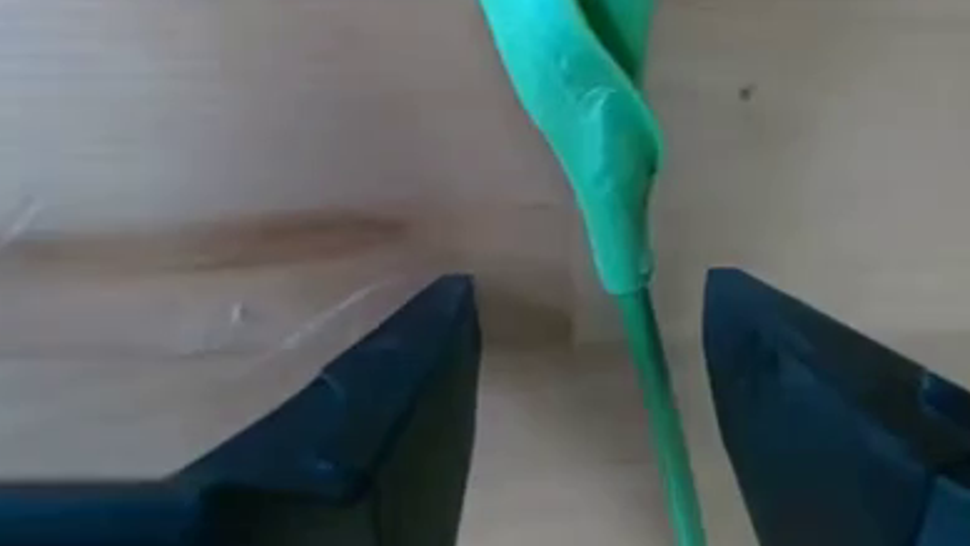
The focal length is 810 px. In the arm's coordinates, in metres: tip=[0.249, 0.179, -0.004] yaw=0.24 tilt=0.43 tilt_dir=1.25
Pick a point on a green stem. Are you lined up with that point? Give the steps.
Green stem: at (657, 405)
Spot straight below the gripper: (560, 303)
Error right in the image ≈ 0.015 m
Error up in the image ≈ -0.015 m
Image right, in the arm's axes = (cos(yaw), sin(yaw)) = (cos(0.24), sin(0.24)) = (0.971, 0.238)
Image up, in the arm's axes = (-sin(yaw), cos(yaw)) = (-0.238, 0.971)
Move = error right * image right + error up * image up = 0.015 * (0.971, 0.238) + (-0.015) * (-0.238, 0.971) = (0.018, -0.011) m
New position = tip + move = (0.249, 0.179) + (0.018, -0.011) = (0.267, 0.168) m
Length of the move = sqrt(0.018^2 + (-0.011)^2) = 0.021 m
Lined up (within 0.02 m)? 0.021 >= 0.02, so no
